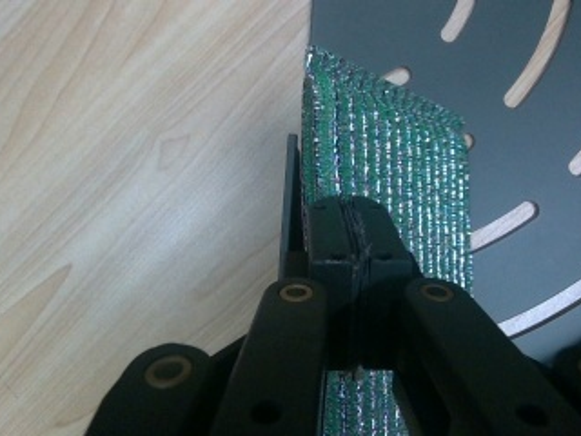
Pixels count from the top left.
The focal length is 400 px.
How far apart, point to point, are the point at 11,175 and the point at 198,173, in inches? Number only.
4

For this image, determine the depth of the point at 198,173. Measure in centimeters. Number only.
19

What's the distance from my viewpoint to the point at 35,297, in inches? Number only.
8

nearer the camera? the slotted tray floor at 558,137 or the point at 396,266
point at 396,266

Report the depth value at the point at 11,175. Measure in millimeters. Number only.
198

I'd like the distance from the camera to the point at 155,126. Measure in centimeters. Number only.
19

